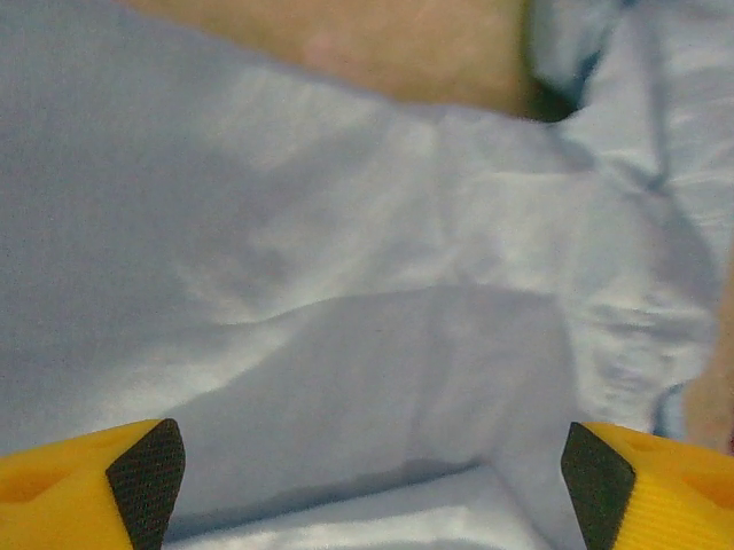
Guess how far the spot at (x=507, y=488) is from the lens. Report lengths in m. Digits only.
0.315

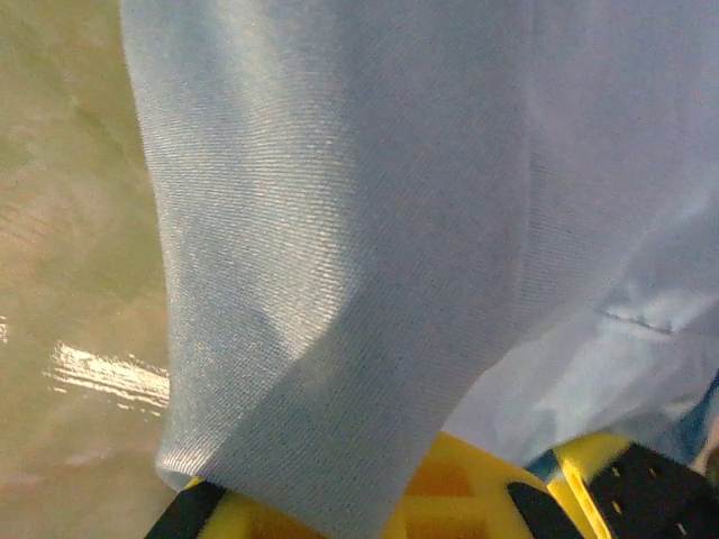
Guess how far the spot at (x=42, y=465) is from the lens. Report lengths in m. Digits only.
0.161

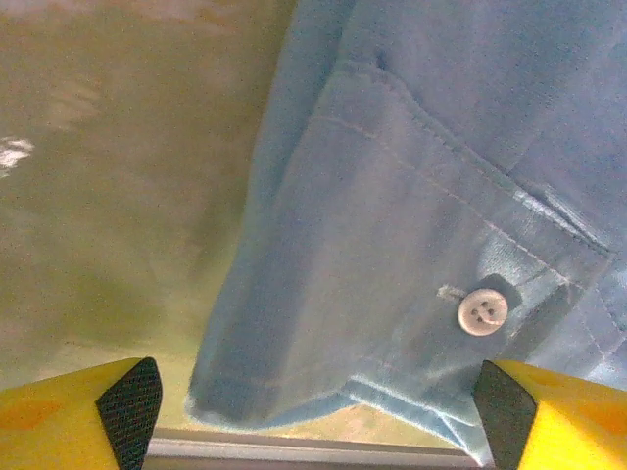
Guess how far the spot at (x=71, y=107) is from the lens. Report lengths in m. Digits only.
0.073

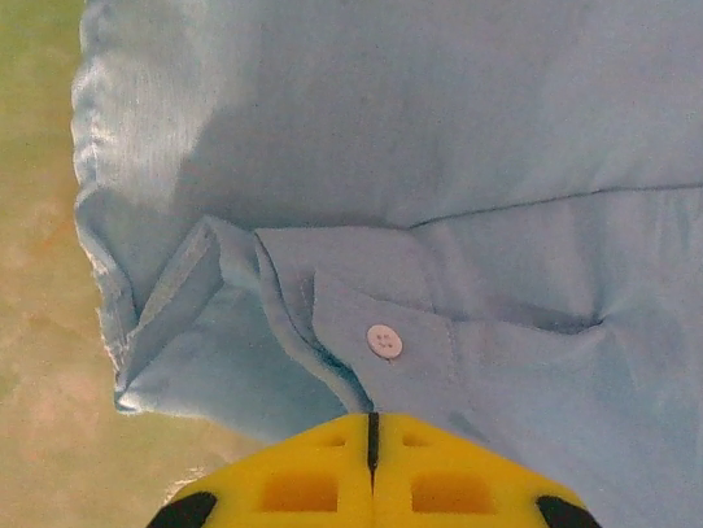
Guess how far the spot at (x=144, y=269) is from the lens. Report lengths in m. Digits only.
0.184

